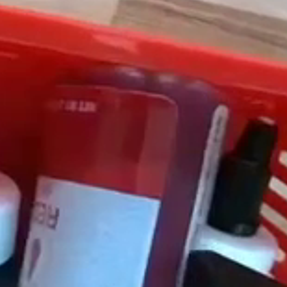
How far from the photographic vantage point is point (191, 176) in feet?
0.345

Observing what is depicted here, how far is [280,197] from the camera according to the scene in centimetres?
15.5

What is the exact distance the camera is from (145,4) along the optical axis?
5.62 inches

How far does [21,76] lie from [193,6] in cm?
4.3

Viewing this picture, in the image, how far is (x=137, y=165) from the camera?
0.101 meters

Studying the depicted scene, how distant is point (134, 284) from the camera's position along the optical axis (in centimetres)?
10.7

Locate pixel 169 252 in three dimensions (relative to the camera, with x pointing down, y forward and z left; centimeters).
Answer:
(1.9, 10.8, -0.4)

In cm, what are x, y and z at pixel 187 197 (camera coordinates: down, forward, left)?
(0.9, 10.6, -0.7)

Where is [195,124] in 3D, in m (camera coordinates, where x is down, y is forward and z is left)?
(-0.003, 0.102, -0.008)

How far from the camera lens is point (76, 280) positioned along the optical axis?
106 mm

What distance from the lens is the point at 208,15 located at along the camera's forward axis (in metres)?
0.148

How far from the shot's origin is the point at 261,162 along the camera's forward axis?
0.429ft

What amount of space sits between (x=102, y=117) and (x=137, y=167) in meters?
0.010

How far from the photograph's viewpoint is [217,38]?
15.0cm
